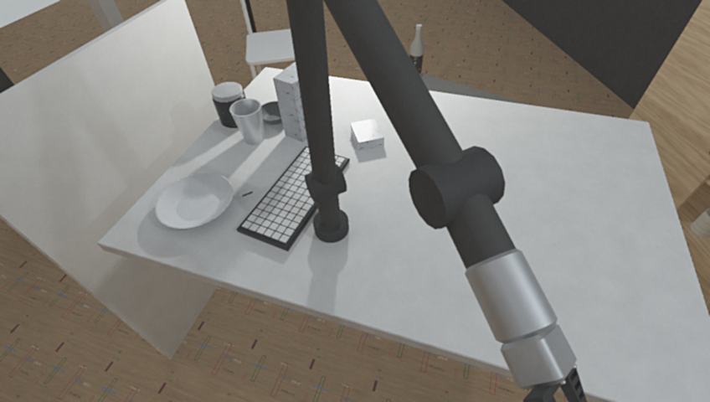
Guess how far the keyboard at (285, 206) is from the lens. 82.9 cm.
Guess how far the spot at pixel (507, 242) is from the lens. 29.6 cm.
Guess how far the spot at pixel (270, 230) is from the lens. 78.4 cm.
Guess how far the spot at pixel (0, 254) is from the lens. 194.9 cm.
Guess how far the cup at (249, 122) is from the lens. 93.9 cm.
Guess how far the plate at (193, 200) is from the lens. 86.8 cm.
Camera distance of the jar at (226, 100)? 98.7 cm.
